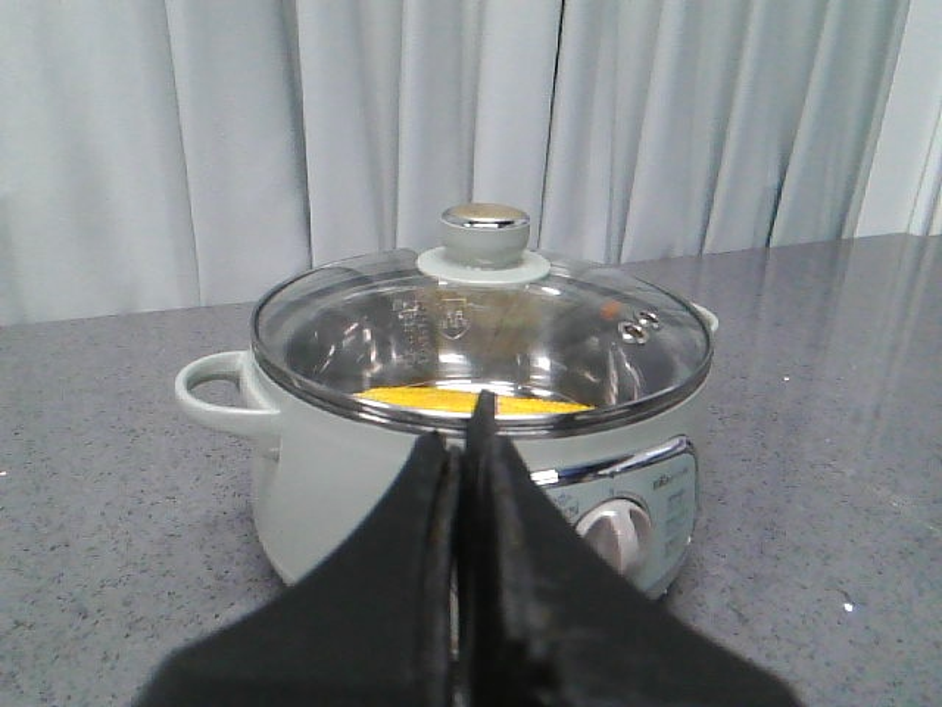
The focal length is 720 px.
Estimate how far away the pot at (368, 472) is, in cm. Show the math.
Actual span: about 23.4 cm
Opposite edges: (175, 385), (690, 406)
Apparent span = sqrt((690 - 175)^2 + (406 - 385)^2) = 515 px
Depth = focal length * actual span / apparent span = 720 * 23.4 / 515 = 32.7 cm
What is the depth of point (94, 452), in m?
0.51
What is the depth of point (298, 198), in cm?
75.7
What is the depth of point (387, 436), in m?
0.29
